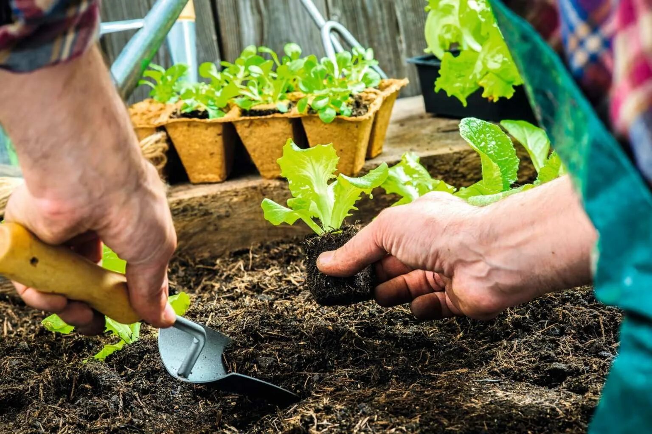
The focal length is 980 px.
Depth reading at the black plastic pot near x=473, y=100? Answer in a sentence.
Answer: Along the camera's viewing axis, the black plastic pot near x=473, y=100 is 0.923 m out.
